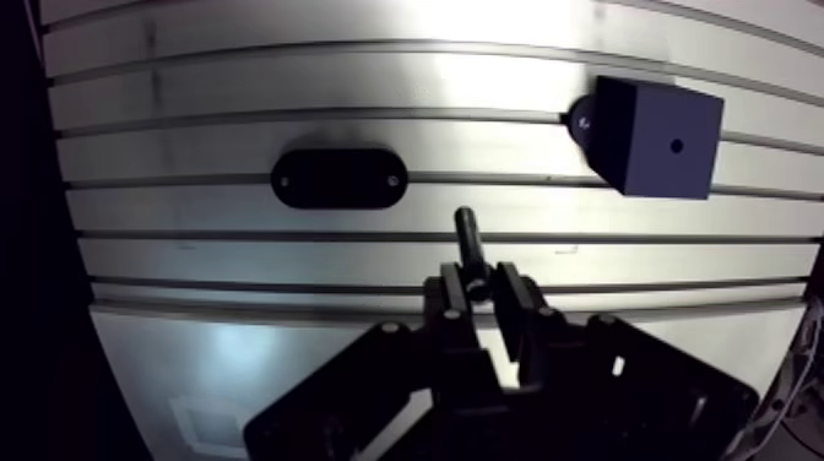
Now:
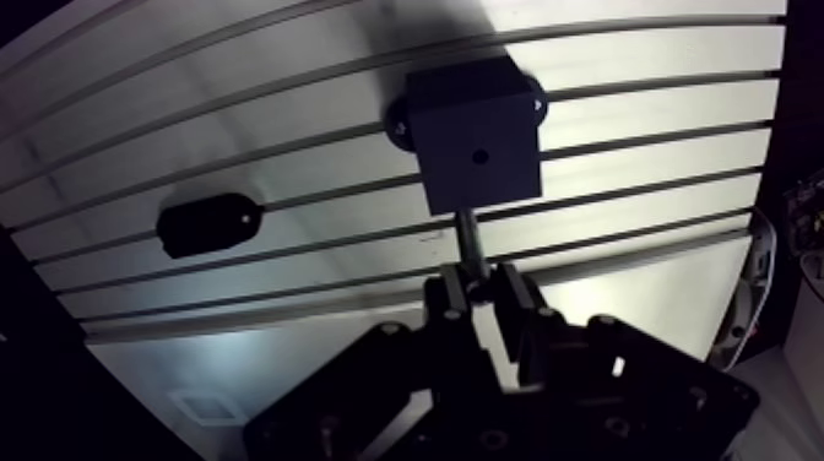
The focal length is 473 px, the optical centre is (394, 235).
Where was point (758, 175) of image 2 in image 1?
[816, 247]
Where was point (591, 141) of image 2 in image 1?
[714, 183]
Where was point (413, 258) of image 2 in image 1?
[540, 272]
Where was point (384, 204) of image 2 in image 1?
[536, 203]
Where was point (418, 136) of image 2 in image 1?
[638, 111]
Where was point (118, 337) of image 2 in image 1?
[139, 310]
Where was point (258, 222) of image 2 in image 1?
[403, 190]
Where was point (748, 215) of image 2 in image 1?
[804, 284]
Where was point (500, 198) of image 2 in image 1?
[678, 193]
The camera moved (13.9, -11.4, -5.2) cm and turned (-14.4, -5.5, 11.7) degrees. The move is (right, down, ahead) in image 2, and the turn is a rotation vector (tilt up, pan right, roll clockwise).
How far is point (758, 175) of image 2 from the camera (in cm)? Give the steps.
In image 1: (816, 247)
Lens distortion: too large to triangulate
Depth ≈ 35.6 cm
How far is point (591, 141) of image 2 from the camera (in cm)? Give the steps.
In image 1: (714, 183)
Lens distortion: too large to triangulate
Depth ≈ 34.4 cm
